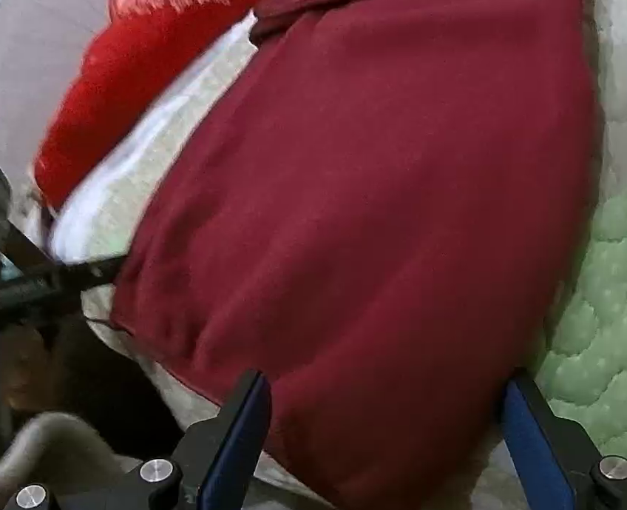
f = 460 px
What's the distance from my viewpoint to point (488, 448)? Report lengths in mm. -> 116 millimetres from the camera.
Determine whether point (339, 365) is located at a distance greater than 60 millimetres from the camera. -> Yep.
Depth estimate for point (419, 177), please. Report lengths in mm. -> Estimated at 163 millimetres.
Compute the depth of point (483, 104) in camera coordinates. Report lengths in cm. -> Around 16.0 centimetres.
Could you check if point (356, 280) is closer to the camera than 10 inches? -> Yep.
